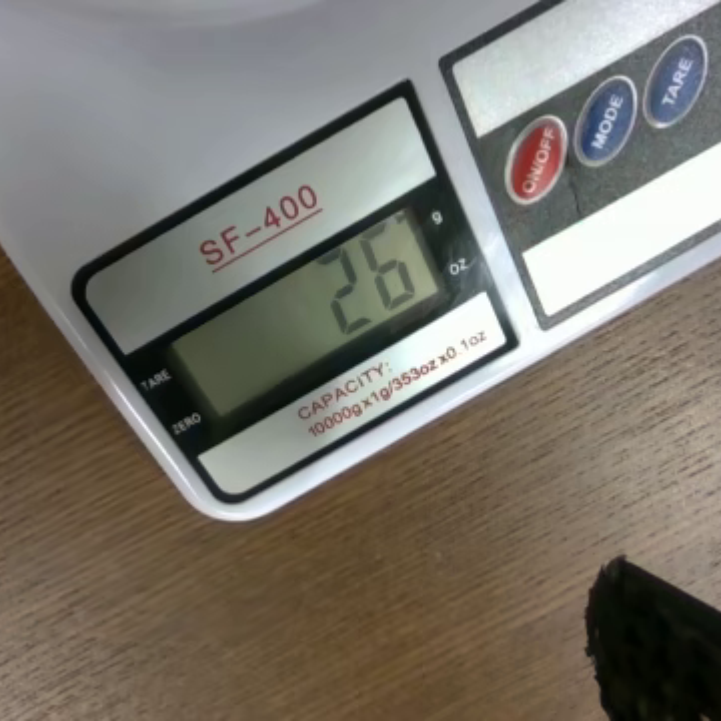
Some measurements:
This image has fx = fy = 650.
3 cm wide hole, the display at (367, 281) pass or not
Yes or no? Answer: yes
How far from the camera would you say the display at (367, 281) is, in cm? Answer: 12.1
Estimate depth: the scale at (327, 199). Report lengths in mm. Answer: 114
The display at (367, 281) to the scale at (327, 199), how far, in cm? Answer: 1.7
